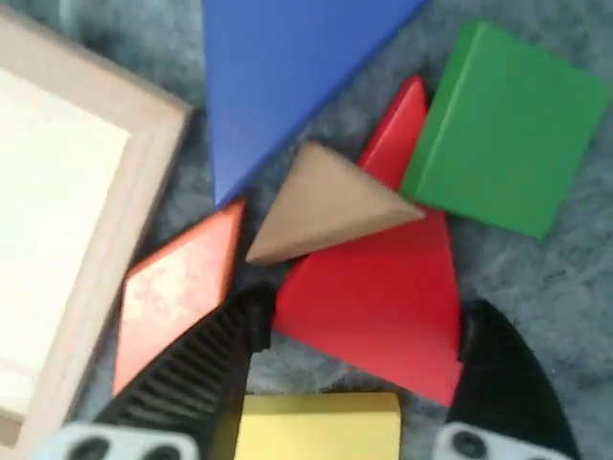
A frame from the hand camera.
Of the green square at pixel (x=503, y=129) and the red triangle at pixel (x=374, y=307), which sits deeper in the scene? Tell me briefly. -> The red triangle is deeper.
For a two-finger grasp, how wide is the green square at pixel (x=503, y=129)? Tell me briefly. -> 0.035 m wide.
The big blue triangle at pixel (x=288, y=78) and the tan triangle at pixel (x=326, y=205): distance? Tell me briefly. -> About 0.026 m.
